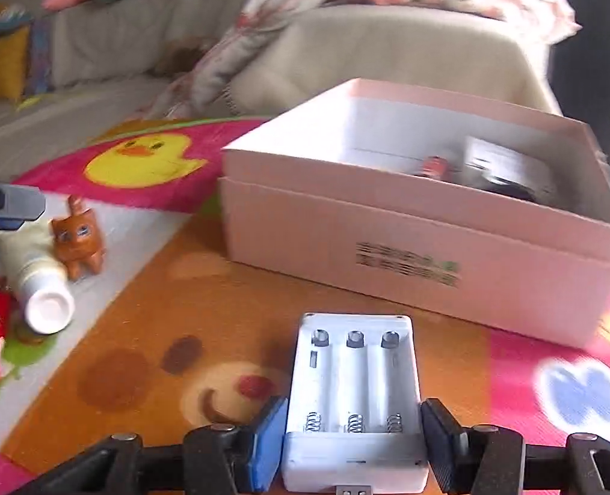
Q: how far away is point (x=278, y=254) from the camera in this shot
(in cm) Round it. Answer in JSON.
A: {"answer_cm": 24}
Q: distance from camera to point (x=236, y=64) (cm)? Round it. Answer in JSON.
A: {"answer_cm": 55}
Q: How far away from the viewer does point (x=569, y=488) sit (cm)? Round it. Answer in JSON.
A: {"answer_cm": 7}
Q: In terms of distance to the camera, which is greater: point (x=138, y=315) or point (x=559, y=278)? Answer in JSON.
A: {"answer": "point (x=138, y=315)"}
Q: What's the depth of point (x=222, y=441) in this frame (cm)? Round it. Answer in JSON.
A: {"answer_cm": 9}
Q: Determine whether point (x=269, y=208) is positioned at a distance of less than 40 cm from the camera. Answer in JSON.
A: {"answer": true}
